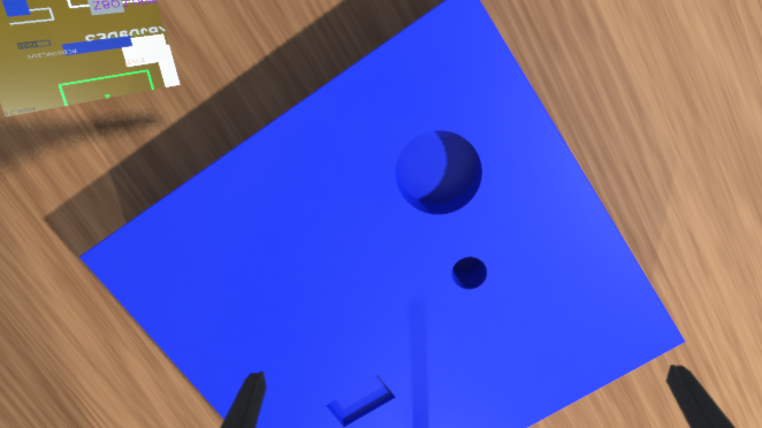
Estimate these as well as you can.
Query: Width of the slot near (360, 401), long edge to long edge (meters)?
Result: ~0.016 metres
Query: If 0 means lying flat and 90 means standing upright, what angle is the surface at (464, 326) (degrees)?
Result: ~0 deg
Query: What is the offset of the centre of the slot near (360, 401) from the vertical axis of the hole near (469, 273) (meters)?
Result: ~0.087 metres
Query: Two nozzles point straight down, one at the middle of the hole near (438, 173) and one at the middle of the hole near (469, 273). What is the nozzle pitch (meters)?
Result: ~0.050 metres
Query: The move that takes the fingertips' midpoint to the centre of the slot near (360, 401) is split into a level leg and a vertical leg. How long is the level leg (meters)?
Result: ~0.118 metres
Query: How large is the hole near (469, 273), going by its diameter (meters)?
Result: ~0.016 metres
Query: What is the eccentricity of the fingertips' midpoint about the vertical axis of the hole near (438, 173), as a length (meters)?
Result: ~0.005 metres
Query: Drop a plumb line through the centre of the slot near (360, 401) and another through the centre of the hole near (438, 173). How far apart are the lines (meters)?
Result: ~0.123 metres
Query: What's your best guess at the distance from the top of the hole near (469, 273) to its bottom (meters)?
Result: ~0.021 metres
